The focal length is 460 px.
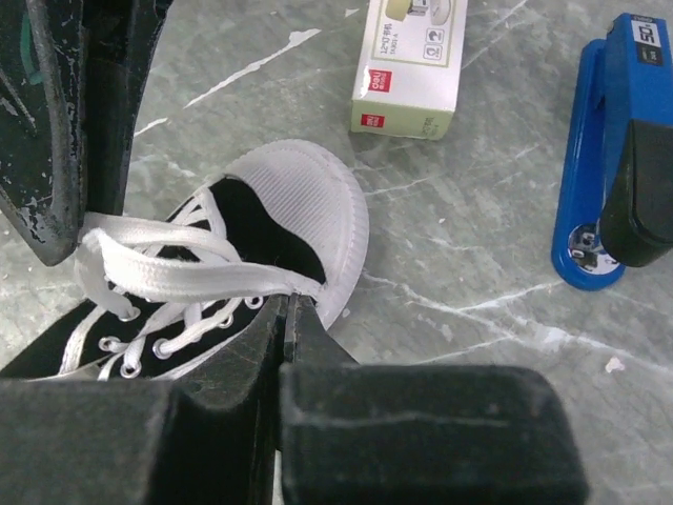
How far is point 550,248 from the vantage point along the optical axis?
0.259 m

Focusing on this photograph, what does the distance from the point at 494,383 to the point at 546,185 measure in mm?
261

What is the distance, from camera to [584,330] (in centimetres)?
24.8

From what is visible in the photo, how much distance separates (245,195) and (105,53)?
10.0cm

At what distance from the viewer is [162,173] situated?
269 millimetres

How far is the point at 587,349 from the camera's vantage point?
0.246m

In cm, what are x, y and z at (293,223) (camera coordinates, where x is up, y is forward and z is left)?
(1.4, 22.0, 2.1)

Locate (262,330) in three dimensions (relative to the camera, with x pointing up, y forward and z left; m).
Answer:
(-0.019, 0.110, 0.018)

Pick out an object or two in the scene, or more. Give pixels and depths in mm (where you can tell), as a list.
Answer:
- small box [411,64]: 246 mm
- white lace [181,276]
- blue stapler [628,158]: 212 mm

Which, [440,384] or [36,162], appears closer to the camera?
[440,384]

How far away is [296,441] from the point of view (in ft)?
0.107

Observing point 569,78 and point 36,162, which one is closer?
point 36,162

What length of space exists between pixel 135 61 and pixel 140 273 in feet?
0.208

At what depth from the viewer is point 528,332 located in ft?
0.813

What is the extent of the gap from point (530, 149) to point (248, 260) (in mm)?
178

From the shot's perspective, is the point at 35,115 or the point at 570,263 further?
the point at 570,263

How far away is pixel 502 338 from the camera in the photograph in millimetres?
247

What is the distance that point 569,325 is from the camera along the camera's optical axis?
0.249 m
